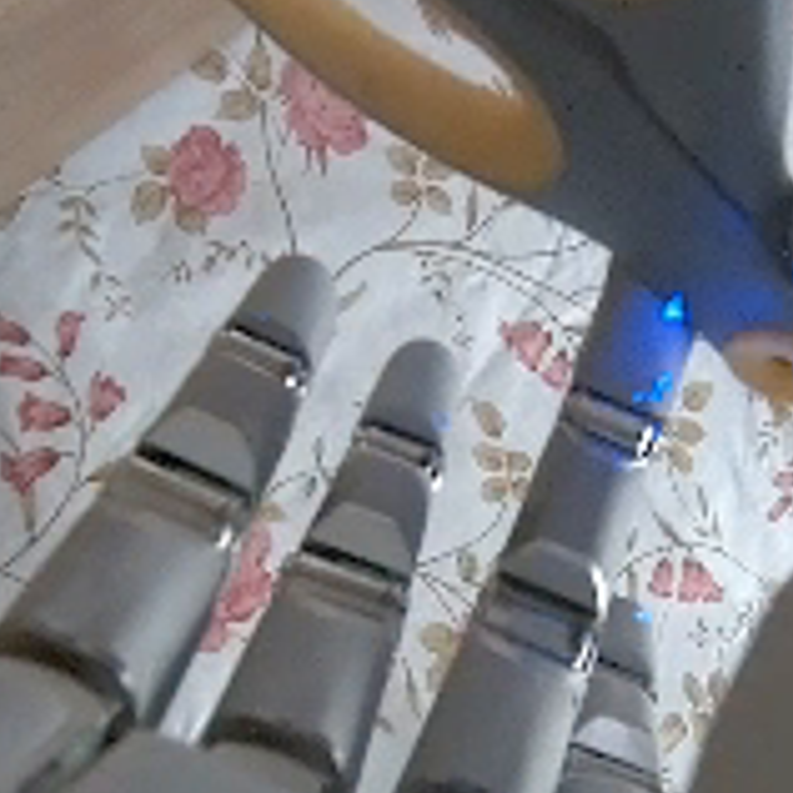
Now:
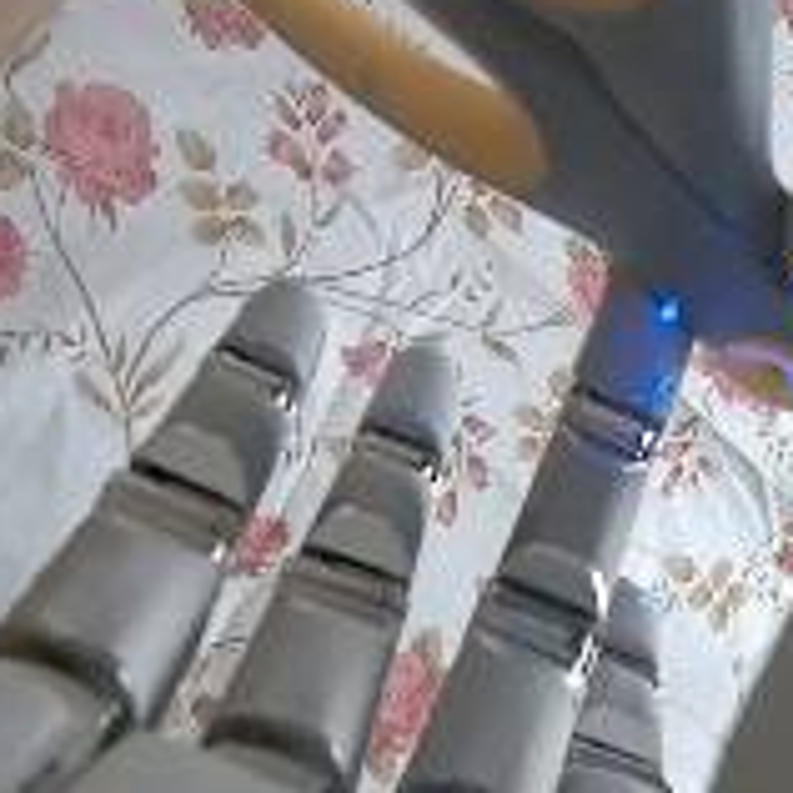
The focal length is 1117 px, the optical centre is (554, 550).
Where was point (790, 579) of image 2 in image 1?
out of view
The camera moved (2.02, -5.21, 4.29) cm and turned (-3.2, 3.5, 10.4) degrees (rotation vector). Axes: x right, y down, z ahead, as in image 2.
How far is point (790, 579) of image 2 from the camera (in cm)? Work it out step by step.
Match in image 1: out of view, so can't triangulate
Estimated depth ≈ 79.2 cm
